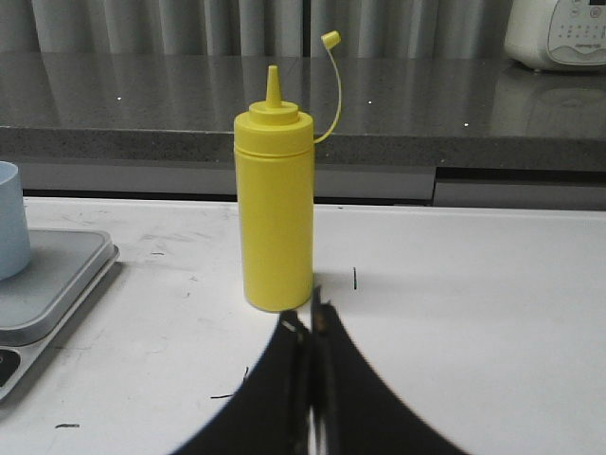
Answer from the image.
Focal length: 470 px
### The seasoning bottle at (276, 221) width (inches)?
2.3 in

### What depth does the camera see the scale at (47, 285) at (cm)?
38.2 cm

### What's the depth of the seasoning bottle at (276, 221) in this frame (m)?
0.360 m

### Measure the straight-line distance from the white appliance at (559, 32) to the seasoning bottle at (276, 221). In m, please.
0.740 m

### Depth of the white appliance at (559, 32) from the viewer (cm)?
82.6 cm

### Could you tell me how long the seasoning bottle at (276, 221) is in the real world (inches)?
7.9 in

